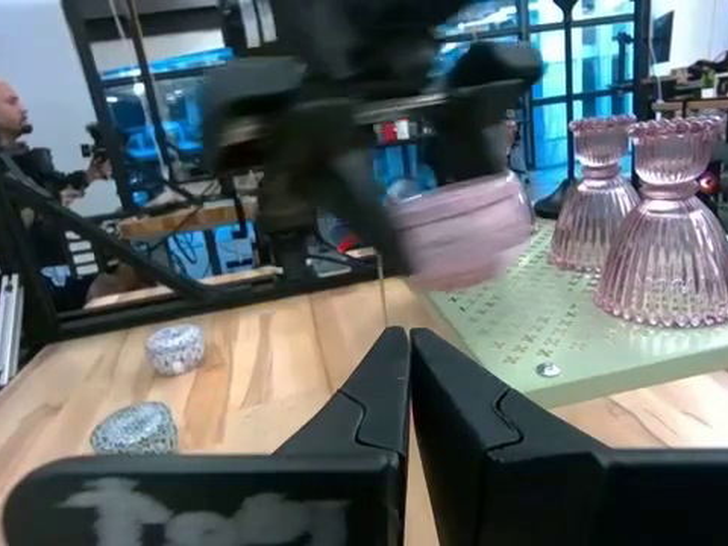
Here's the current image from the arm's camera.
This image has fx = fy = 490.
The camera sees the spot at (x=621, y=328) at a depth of 23.5 cm.
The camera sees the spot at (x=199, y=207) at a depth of 170.2 cm.
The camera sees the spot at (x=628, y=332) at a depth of 22.9 cm.
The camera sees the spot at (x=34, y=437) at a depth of 46.6 cm.
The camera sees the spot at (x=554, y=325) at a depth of 24.9 cm.
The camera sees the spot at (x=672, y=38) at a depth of 347.3 cm.
